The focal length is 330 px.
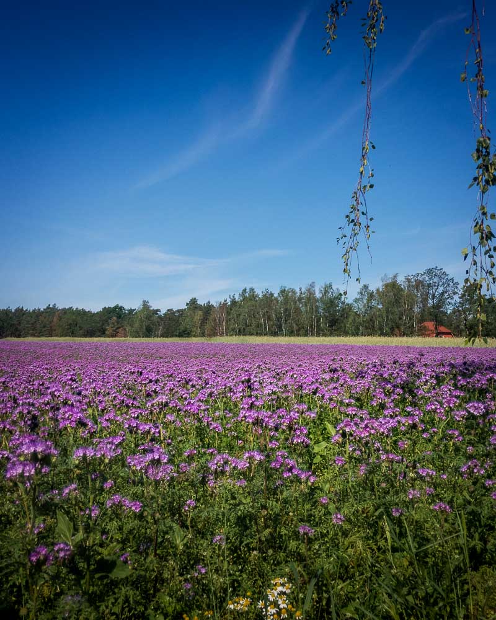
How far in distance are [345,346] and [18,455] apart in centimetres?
2645

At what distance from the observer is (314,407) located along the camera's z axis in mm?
8289

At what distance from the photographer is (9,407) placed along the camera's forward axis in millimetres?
5996

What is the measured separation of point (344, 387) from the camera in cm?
797

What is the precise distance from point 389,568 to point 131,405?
234 inches

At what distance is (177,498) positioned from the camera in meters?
3.70

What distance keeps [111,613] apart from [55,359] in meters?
16.8

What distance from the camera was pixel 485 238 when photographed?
263cm

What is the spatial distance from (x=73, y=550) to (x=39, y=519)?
1.15m

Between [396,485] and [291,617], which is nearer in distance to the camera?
[291,617]

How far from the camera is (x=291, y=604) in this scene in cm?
221

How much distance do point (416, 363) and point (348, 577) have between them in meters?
11.2

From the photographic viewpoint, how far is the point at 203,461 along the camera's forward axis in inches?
186

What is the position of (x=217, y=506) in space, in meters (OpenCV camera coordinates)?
(-0.32, 2.04, 3.46)

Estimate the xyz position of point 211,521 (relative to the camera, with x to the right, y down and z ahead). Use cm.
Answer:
(-36, 209, 331)

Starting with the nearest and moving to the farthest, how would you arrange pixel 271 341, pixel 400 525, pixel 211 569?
pixel 211 569
pixel 400 525
pixel 271 341

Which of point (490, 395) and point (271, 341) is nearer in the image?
point (490, 395)

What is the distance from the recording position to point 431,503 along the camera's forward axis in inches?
137

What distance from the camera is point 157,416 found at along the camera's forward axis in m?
7.16

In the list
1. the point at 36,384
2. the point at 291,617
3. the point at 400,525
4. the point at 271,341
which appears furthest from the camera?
the point at 271,341

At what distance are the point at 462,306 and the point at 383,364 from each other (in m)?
7.72

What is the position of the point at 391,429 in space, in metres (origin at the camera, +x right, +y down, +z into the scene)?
(2.33, 1.95, 5.42)

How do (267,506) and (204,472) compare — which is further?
(204,472)
